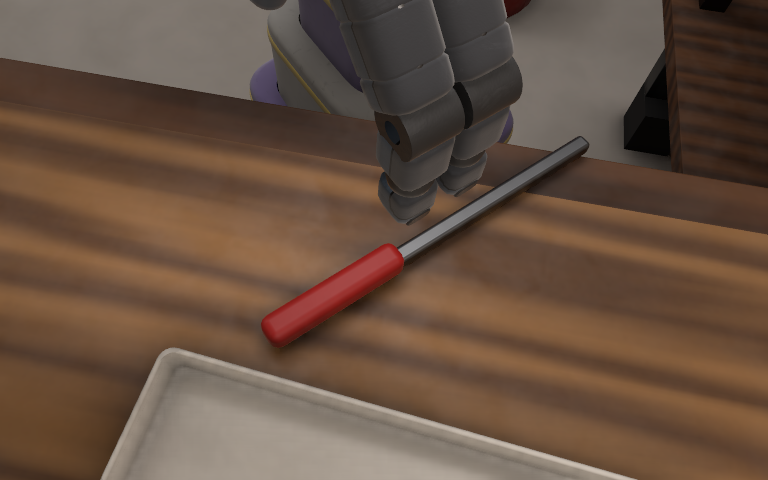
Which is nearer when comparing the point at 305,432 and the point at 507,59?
the point at 507,59

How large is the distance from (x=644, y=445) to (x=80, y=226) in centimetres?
34.8

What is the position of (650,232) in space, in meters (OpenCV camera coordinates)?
(0.169, -0.005, 0.377)

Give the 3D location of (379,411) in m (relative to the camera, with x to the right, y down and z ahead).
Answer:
(-0.002, 0.084, 0.292)

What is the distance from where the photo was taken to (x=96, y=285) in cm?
34.6

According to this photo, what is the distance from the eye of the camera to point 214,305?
1.126ft

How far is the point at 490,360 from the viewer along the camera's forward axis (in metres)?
0.334

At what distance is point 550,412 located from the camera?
322mm

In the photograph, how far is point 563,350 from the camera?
0.338 m

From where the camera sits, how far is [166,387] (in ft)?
1.029

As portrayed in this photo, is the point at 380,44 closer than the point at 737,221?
Yes

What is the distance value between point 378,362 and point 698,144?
92.4 centimetres

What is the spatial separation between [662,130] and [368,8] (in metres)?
1.481

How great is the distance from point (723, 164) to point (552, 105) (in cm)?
61.7

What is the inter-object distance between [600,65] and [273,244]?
1.527 m

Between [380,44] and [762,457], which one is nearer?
[380,44]

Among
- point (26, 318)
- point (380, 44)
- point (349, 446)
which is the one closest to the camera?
point (380, 44)

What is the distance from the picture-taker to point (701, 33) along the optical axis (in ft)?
3.820

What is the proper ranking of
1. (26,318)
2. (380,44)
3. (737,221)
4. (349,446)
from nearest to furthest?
1. (380,44)
2. (349,446)
3. (26,318)
4. (737,221)

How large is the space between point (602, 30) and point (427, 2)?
5.853ft

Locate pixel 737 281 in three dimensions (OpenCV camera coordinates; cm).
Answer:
(21.6, 2.5, 36.3)

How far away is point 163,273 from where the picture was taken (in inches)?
13.84

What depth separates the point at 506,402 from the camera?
32.3 cm
